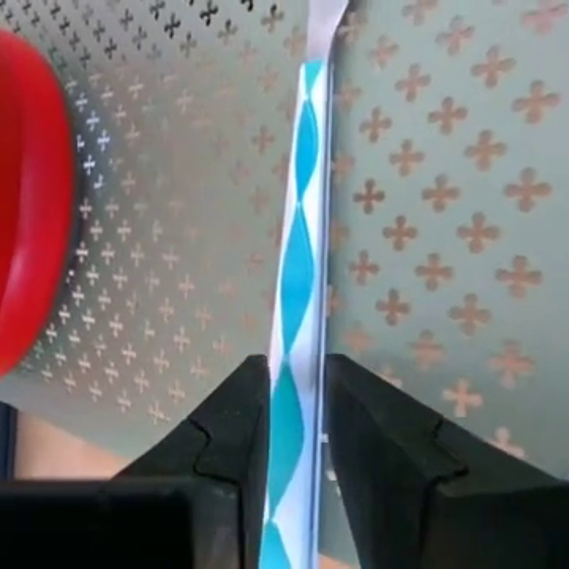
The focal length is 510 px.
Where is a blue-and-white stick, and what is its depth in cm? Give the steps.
Pixel: (290, 519)
Edge pixels: (277, 283), (325, 285)
Apparent size = sqrt((325 - 277)^2 + (285 - 283)^2) = 48 px
Physical size: about 1.1 cm
Distance = focal length * physical size / apparent size = 510 * 1.1 / 48 = 11.7 cm
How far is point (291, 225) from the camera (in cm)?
11.8
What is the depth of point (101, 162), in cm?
17.6
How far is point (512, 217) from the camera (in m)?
0.094
